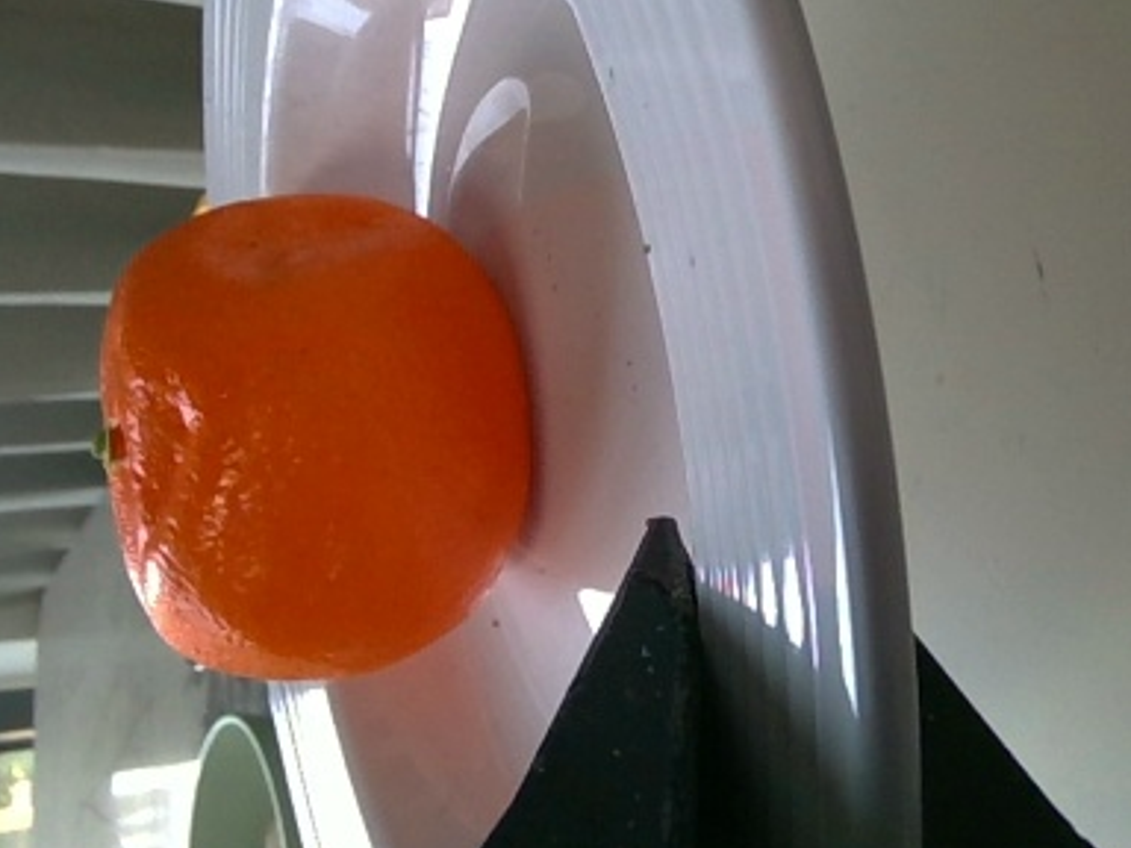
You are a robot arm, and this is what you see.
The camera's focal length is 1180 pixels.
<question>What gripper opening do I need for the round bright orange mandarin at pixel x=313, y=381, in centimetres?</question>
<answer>I'd say 5.5cm.</answer>
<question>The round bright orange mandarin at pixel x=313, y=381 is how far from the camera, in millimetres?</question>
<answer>I'd estimate 149mm.</answer>
